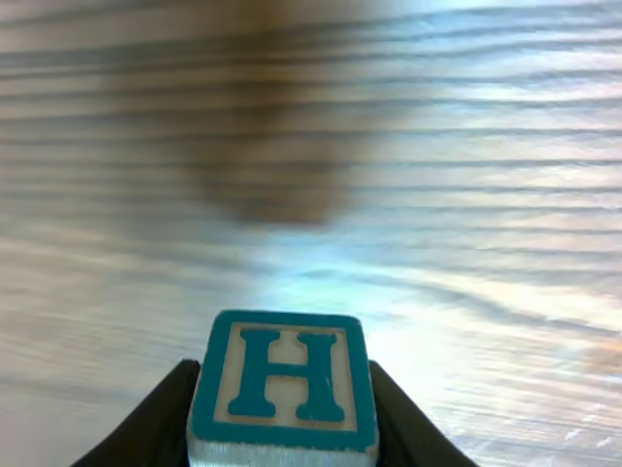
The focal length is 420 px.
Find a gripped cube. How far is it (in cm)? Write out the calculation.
Position in the image: (283, 413)
Opposite edges: (196, 389), (371, 389)
Apparent size = 371 − 196 = 175 px
Physical size ≈ 3.1 cm
Distance = focal length × physical size ÷ apparent size = 420 × 3.1 ÷ 175 = 7.4 cm
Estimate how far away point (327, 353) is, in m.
0.080
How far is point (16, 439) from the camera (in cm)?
18.5
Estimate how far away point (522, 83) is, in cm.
9.6
